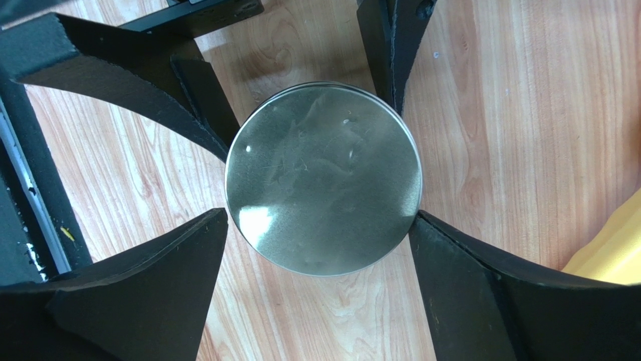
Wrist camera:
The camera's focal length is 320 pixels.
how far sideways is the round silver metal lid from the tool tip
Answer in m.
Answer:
Right 0.004 metres
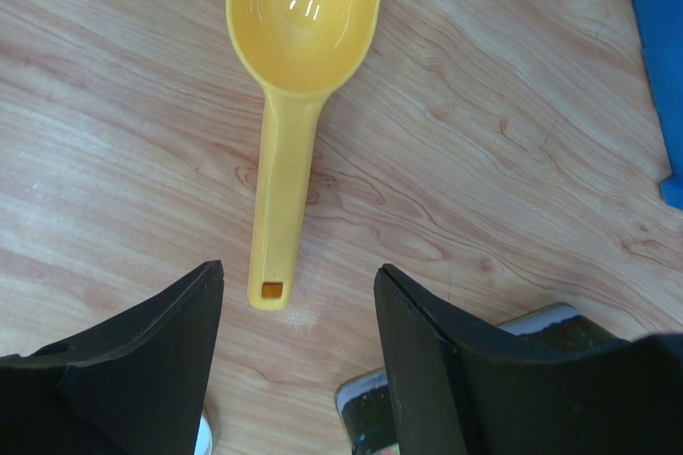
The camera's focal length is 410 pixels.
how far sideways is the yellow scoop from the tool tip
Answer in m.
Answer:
Right 0.002 metres
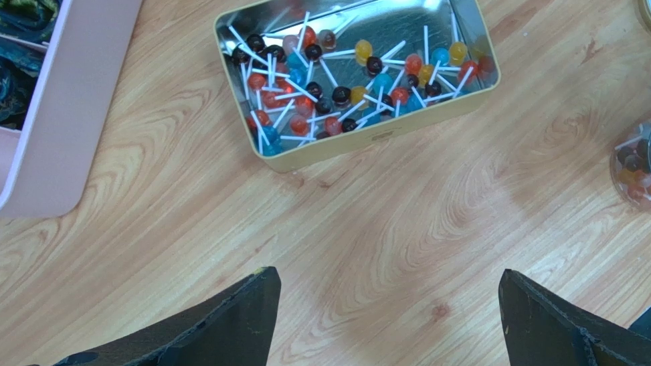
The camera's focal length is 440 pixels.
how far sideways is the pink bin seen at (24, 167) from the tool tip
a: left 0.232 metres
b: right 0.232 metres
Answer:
a
